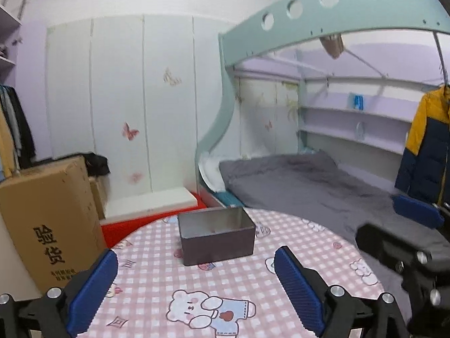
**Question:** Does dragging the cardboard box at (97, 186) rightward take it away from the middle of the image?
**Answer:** No.

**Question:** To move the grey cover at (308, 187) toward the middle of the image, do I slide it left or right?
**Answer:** Left.

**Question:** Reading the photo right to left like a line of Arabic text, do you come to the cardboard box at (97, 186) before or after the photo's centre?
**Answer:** After.

